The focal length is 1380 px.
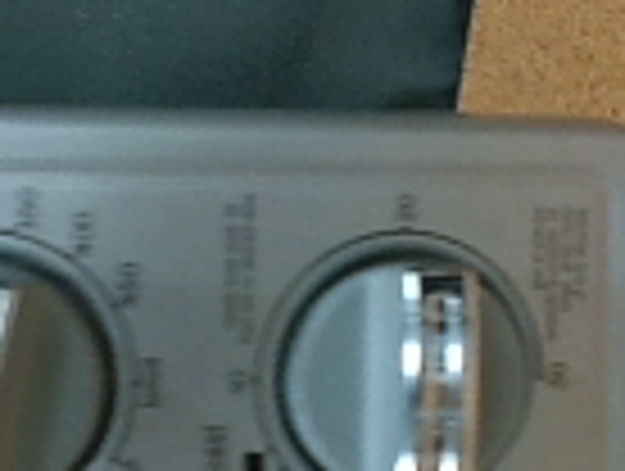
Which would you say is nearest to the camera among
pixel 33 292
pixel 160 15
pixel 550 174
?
pixel 33 292

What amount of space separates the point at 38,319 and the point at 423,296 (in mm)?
52

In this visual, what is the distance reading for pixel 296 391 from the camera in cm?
20.0

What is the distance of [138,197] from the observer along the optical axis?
197mm

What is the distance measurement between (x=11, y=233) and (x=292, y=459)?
2.04 inches

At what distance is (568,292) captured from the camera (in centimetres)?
21.0

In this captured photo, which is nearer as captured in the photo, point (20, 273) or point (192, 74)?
point (20, 273)

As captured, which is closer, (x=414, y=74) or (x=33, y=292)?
(x=33, y=292)

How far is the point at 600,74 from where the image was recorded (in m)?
0.383

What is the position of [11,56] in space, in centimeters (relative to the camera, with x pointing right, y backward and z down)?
(-9.9, -45.9, -5.9)

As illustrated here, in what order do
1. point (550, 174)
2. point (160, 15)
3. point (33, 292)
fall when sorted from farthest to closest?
point (160, 15)
point (550, 174)
point (33, 292)

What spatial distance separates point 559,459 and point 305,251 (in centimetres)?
5.1

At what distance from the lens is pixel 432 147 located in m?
0.206

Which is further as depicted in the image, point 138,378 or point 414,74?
point 414,74

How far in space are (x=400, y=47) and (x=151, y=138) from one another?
293 millimetres

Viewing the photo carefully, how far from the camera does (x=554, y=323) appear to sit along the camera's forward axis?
21.0 cm

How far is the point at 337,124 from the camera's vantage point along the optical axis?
0.204 metres

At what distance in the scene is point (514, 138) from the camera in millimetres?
209

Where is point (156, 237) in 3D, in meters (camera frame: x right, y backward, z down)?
(-0.022, -0.197, 0.000)

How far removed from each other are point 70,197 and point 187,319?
0.079 ft

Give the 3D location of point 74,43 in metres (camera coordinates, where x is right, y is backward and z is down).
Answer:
(-0.079, -0.463, -0.063)

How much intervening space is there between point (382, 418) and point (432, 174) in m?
0.038

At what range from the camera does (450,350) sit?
185mm
